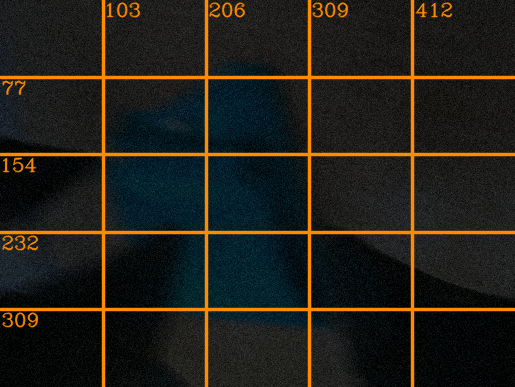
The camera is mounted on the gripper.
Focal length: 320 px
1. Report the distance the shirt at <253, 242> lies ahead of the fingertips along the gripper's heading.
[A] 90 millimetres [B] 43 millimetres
B
